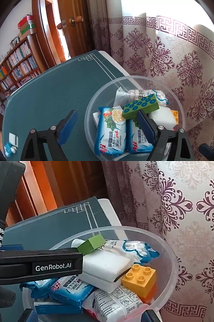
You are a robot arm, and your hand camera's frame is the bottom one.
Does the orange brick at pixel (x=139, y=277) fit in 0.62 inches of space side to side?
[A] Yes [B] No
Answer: B
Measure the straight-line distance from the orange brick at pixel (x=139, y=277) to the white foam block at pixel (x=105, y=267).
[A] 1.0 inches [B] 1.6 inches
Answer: B
